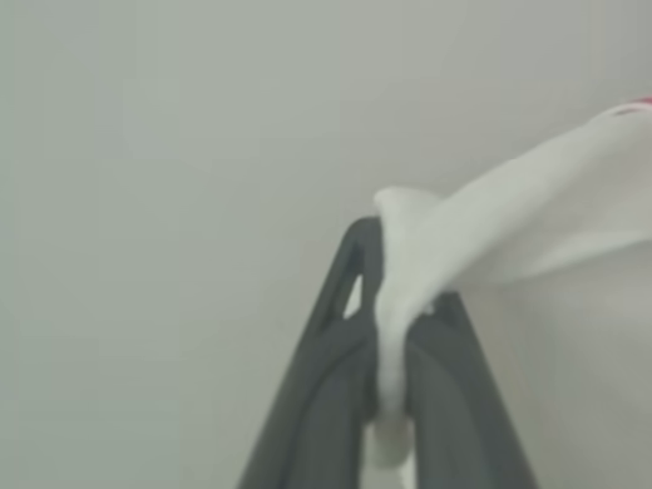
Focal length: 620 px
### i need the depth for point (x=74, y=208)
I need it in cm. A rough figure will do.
38 cm

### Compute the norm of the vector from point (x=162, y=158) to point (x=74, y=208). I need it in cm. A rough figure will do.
6 cm

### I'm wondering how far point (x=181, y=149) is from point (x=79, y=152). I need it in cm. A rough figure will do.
6 cm

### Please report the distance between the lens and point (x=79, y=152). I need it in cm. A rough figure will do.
37 cm

